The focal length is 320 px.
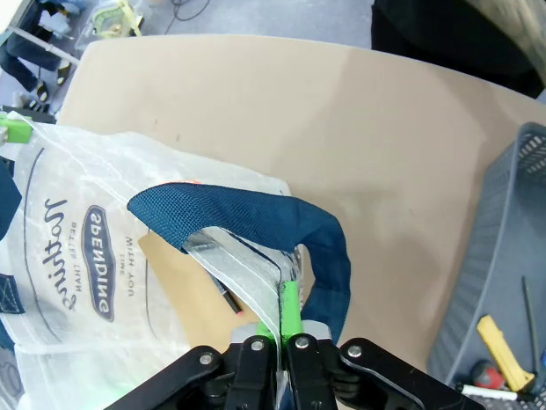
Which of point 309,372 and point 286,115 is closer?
point 309,372

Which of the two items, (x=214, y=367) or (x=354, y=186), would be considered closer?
(x=214, y=367)

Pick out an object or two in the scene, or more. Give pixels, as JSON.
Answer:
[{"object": "navy handle", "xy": [252, 214]}]

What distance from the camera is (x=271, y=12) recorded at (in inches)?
56.50

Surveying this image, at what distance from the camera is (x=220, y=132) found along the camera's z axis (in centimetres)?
41.8

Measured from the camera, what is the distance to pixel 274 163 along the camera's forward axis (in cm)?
38.9

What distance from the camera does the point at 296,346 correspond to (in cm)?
9.6

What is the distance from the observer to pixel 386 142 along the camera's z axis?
1.143 feet

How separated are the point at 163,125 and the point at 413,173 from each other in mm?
356

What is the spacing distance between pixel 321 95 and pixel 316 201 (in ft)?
0.443

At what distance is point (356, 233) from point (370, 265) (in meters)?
0.039

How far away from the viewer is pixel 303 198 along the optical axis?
0.374 metres

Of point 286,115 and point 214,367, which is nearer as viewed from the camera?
point 214,367

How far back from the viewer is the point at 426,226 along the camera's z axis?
0.320 meters

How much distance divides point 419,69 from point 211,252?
1.132 feet

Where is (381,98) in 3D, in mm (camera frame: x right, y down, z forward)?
(130, -128, 357)

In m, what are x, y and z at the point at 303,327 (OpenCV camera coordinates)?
(0.011, 0.045, 0.112)

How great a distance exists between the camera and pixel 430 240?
31.7 centimetres
